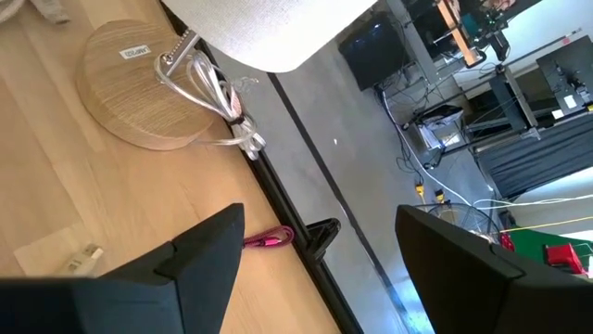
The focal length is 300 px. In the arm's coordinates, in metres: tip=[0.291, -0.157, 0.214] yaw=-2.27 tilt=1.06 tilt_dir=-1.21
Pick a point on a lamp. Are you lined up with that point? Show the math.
Lamp: pixel (269, 32)
Going straight down, the gripper lands at: (132, 283)
Offset right in the picture ≈ -0.010 m (measured parallel to the ground, though from here the point appears right of the landing spot)
Offset up in the picture ≈ 0.121 m
Picture right, in the arm's axes = (cos(yaw), sin(yaw)) = (cos(-2.27), sin(-2.27)) = (-0.644, -0.765)
Picture up, in the arm's axes = (-sin(yaw), cos(yaw)) = (0.765, -0.644)
Move = offset right × picture right + offset up × picture up = -0.010 × (-0.644, -0.765) + 0.121 × (0.765, -0.644) = (0.099, -0.070) m
Target = tip + move = (0.291, -0.157) + (0.099, -0.070) = (0.390, -0.227) m
Distance to move = √(0.099² + (-0.070)²) = 0.121 m
Lined up (within 0.02 m)? 0.121 ≥ 0.02, so no
